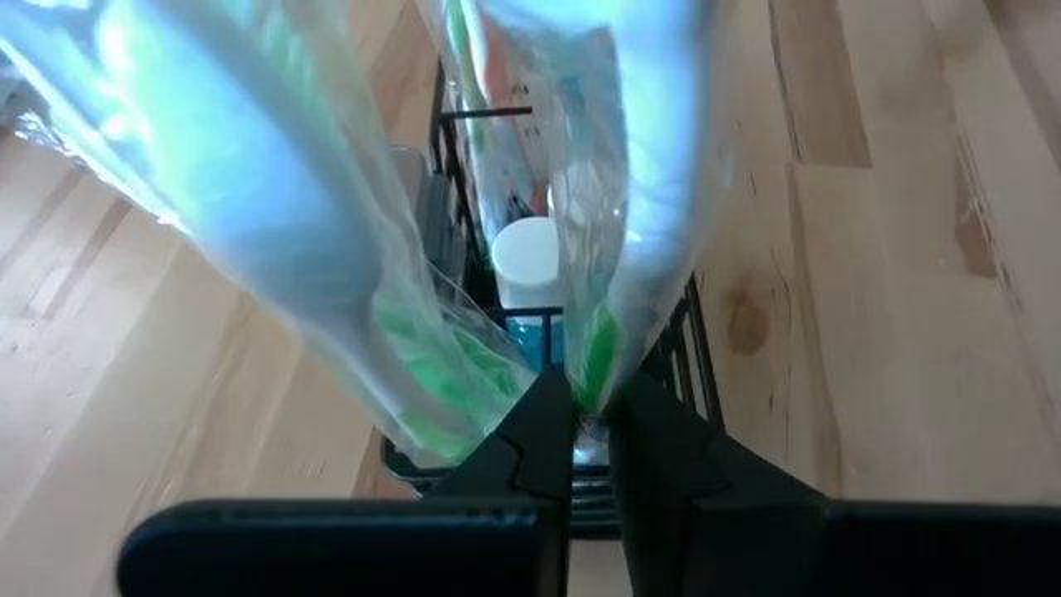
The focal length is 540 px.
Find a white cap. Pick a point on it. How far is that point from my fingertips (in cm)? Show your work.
Where the fingertips would meet: at (584, 397), depth ≈ 11.0 cm
White cap: at (524, 251), depth ≈ 13.9 cm
Forward = object depth − fingertip depth = 13.9 − 11.0 = 2.9 cm
Right of the fingertips ≈ -1.3 cm
Down from the fingertips ≈ -3.3 cm
Total distance = √(forward² + right² + down²) = √(2.9² + (-1.3)² + (-3.3)²) = 4.6 cm
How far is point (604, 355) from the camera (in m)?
0.08
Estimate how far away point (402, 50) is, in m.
0.35
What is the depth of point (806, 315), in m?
0.24
